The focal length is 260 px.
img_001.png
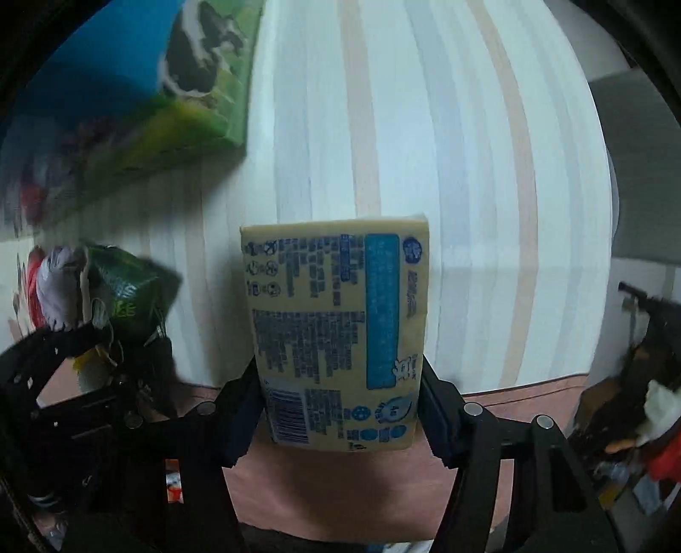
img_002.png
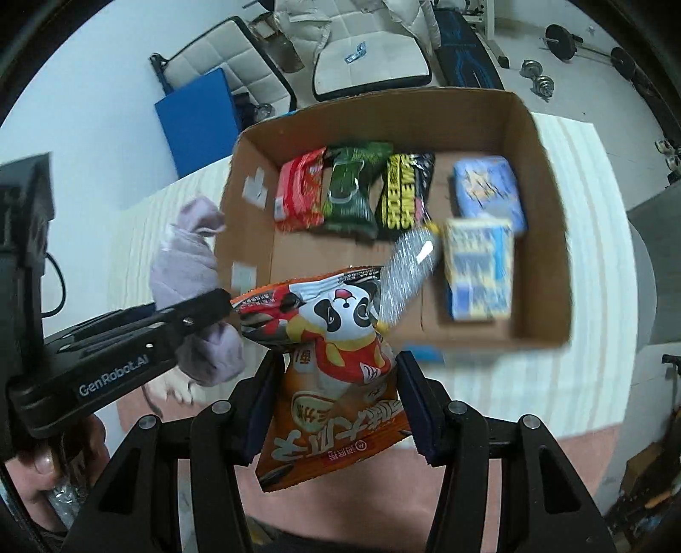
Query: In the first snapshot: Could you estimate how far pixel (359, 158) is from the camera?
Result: around 0.103 m
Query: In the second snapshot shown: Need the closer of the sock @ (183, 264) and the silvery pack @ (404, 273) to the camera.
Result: the sock
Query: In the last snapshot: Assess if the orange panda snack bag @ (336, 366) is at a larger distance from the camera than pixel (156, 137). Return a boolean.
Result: false
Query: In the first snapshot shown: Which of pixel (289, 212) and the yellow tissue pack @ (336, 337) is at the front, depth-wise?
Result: the yellow tissue pack @ (336, 337)
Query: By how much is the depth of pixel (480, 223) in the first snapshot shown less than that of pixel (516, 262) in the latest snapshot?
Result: 0.134 m
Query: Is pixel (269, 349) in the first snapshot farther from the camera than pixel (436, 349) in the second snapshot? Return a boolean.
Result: false
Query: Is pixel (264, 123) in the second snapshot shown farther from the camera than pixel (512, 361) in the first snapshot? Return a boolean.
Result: true
